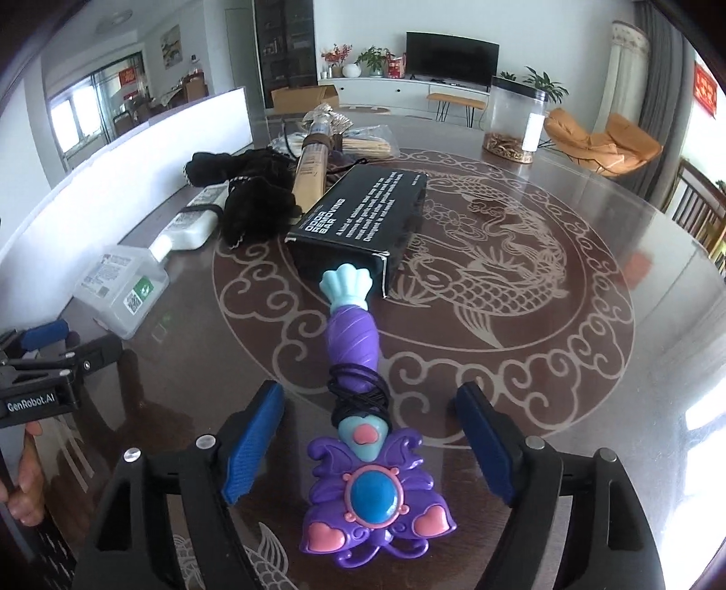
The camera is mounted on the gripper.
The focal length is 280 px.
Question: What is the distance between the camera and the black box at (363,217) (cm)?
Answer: 14.9

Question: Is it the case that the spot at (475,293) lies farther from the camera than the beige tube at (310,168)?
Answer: Nope.

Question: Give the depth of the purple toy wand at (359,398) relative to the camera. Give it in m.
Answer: 0.096

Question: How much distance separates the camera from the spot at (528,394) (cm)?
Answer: 11.9

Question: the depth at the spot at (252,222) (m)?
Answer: 0.180

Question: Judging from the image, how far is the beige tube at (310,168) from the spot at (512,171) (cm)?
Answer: 25.1

